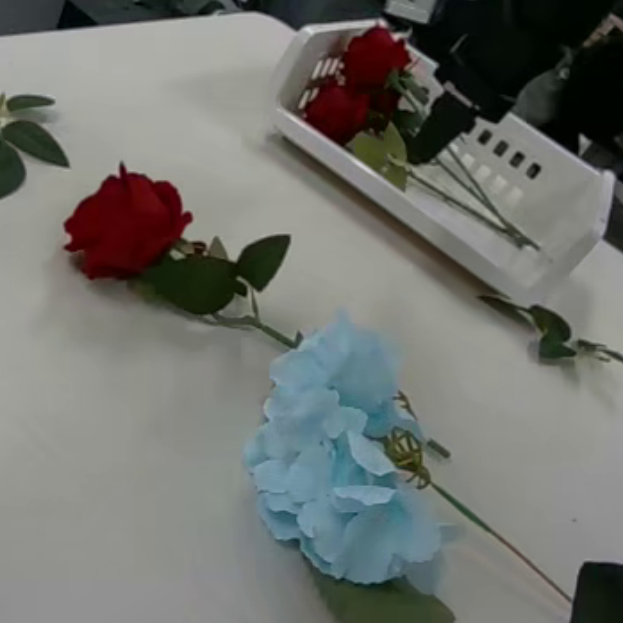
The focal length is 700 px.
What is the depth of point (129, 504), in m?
0.35
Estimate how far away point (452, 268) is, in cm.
73.3
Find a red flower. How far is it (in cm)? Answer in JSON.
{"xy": [127, 218], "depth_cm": 44.0}
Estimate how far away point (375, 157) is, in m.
0.78
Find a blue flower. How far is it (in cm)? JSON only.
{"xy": [341, 452], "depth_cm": 36.0}
